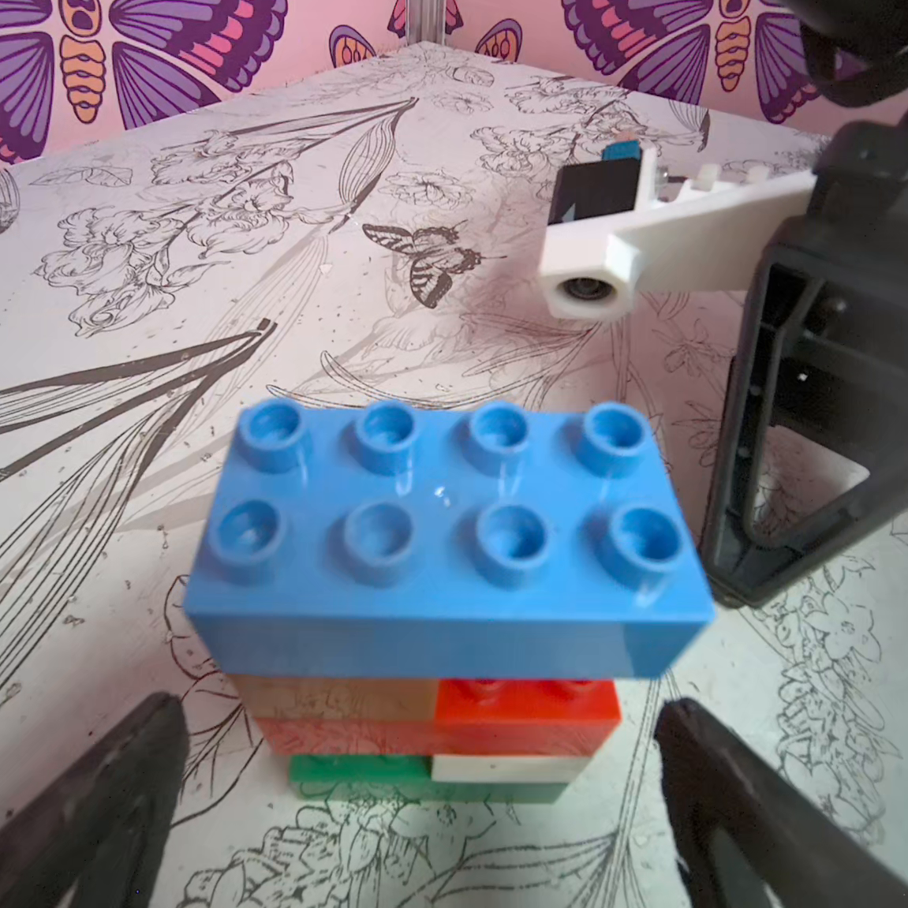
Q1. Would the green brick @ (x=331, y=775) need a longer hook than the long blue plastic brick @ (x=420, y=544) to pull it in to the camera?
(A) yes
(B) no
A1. A

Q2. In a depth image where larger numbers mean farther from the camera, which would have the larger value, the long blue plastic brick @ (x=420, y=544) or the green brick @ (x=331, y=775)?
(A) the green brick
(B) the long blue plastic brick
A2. A

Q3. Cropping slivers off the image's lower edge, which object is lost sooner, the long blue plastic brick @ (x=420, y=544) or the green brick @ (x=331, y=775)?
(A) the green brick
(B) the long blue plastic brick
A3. A

